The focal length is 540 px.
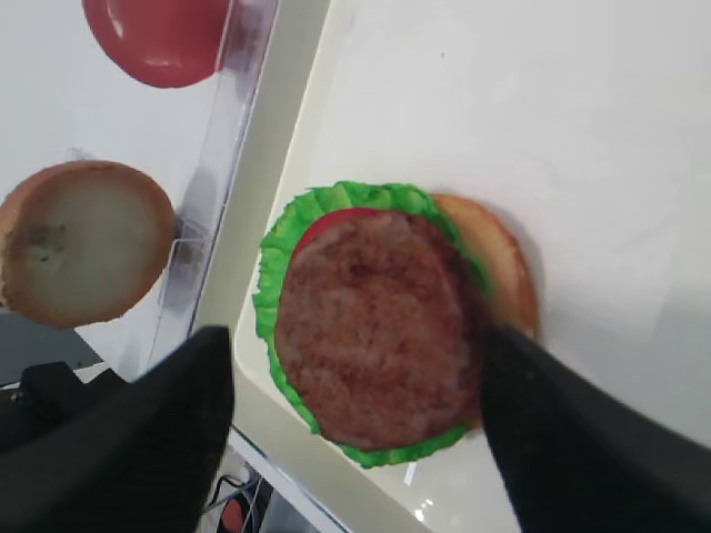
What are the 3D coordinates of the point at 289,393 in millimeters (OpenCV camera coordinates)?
(-32, 67, 253)

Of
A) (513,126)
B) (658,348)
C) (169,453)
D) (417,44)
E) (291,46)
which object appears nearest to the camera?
(169,453)

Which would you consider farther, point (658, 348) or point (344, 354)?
point (344, 354)

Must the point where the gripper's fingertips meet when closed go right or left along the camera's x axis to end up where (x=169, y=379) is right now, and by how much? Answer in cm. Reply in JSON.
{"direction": "left", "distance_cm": 3.2}

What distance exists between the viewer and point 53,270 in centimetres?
27.8

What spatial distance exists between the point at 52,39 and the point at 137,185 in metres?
0.210

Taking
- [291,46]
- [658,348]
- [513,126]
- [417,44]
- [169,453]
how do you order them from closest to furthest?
1. [169,453]
2. [658,348]
3. [513,126]
4. [417,44]
5. [291,46]

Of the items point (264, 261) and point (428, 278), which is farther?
point (264, 261)

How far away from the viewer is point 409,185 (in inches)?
8.51

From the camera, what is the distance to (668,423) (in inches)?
7.30

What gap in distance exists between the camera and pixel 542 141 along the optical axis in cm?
20.6

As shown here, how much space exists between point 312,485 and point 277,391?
0.188ft

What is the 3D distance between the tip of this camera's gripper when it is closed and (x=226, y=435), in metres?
0.032

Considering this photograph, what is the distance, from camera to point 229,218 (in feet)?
0.913

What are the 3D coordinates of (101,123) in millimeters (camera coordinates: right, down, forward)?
(-182, -89, 386)

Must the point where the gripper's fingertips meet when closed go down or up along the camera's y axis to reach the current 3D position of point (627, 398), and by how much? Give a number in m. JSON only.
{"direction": "down", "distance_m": 0.027}

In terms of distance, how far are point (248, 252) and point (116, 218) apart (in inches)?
2.89

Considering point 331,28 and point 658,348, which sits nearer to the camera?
point 658,348

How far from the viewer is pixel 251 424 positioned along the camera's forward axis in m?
0.283

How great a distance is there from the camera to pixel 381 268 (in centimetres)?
20.3

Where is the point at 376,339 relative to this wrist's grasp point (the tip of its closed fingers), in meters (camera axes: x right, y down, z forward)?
(0.007, 0.009, 0.086)

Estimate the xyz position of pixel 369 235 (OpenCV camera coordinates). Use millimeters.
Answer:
(4, -5, 205)

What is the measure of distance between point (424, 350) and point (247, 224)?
5.18 inches

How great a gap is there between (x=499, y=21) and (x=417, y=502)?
8.17 inches

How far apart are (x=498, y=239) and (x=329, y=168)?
0.100 metres

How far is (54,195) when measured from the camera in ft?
0.872

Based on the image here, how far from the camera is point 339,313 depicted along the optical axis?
0.213 m
